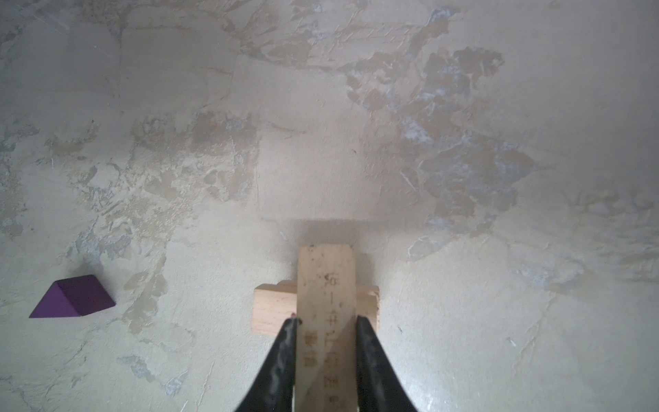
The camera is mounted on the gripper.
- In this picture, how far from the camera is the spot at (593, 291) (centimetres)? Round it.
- Maybe 16 centimetres.
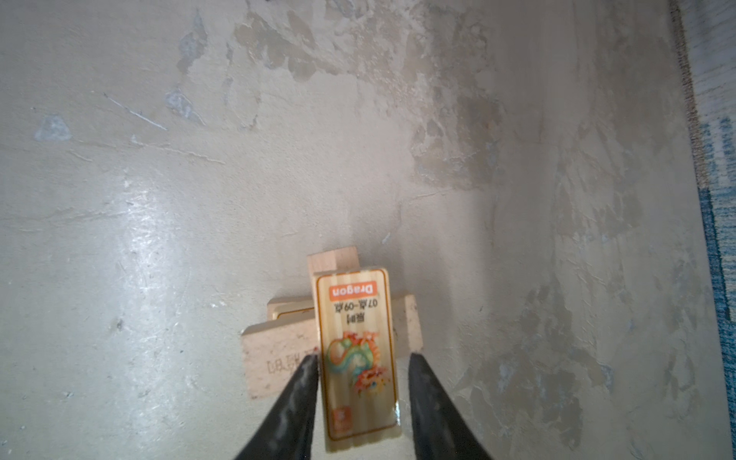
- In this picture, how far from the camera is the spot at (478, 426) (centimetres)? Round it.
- Maybe 20 centimetres.
